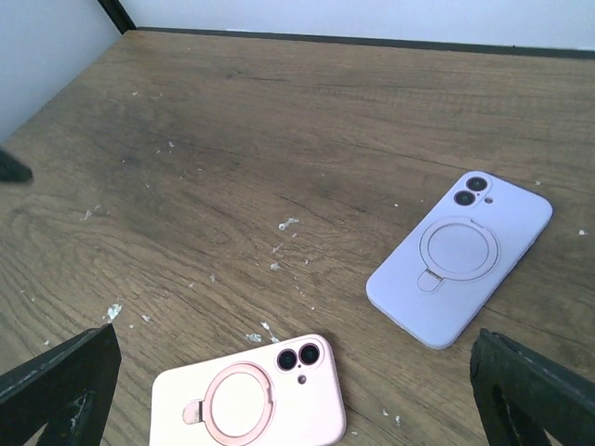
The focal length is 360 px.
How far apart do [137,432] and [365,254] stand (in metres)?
0.240

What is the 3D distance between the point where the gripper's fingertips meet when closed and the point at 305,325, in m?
0.210

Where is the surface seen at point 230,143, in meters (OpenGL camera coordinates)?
(-0.083, 0.100, -0.457)

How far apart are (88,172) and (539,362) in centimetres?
57.3

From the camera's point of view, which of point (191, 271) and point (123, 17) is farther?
point (123, 17)

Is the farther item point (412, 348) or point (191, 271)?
point (191, 271)

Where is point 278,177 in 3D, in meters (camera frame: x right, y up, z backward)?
(-0.019, 0.049, -0.400)

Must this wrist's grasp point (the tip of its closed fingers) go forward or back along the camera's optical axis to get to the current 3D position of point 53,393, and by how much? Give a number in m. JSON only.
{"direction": "back", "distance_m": 0.024}

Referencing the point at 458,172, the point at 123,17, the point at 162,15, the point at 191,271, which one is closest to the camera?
the point at 458,172

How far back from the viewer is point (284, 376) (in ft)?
0.882

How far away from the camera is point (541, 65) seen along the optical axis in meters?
0.377

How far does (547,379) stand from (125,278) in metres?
0.394

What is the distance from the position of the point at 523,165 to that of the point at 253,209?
25.9 cm

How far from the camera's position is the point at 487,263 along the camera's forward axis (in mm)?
271

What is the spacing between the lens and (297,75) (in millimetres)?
495

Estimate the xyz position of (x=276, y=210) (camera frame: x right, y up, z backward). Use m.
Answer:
(-0.020, 0.013, -0.375)

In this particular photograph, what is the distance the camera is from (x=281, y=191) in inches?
15.25

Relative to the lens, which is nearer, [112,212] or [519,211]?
[519,211]

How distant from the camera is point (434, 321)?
0.854 ft

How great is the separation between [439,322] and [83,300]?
1.166ft

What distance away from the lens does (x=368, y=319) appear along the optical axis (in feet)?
0.941

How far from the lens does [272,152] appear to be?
1.393 feet

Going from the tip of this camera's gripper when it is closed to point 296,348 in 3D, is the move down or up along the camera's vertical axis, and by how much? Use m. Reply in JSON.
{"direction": "down", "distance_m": 0.062}

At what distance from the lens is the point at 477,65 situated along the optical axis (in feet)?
1.329

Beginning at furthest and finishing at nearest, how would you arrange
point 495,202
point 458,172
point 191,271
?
1. point 191,271
2. point 458,172
3. point 495,202

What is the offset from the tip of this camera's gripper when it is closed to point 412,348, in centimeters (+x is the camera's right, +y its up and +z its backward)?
(8.4, -5.8, -17.0)

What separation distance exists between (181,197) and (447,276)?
0.302m
